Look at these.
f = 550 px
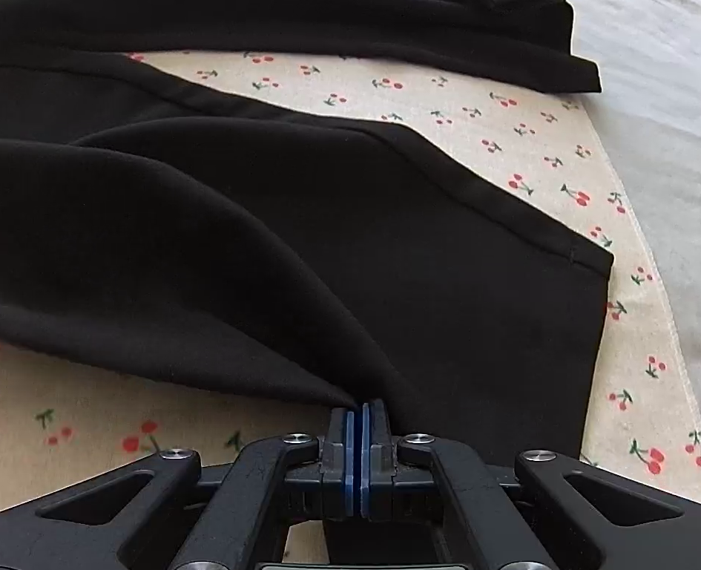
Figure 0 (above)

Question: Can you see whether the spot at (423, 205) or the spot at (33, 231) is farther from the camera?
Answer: The spot at (423, 205)

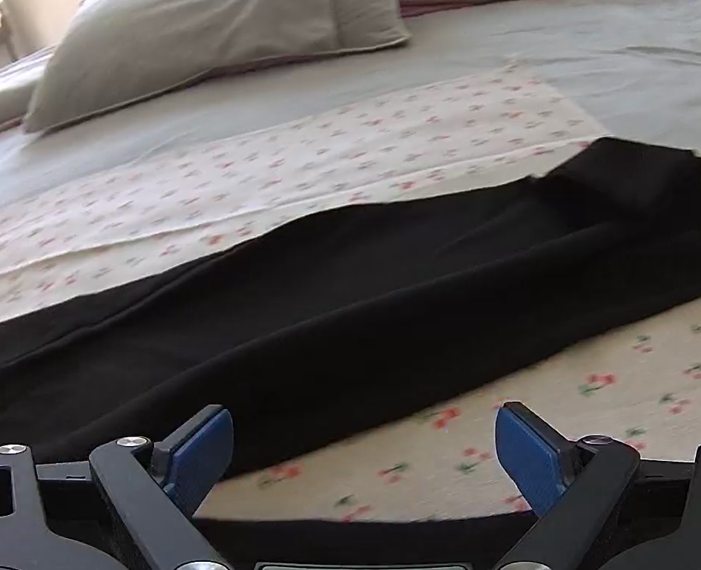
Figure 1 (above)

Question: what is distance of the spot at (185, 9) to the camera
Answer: Approx. 29.8 inches

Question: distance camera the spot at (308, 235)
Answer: Approx. 14.5 inches

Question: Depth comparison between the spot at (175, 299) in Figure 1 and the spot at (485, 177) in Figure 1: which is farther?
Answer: The spot at (485, 177) in Figure 1

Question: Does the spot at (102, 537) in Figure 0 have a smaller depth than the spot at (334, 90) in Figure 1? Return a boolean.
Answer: True

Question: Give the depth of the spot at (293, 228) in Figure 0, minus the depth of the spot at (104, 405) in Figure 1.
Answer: -2.3 inches

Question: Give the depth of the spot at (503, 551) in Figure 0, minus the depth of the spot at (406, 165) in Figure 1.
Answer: -15.0 inches

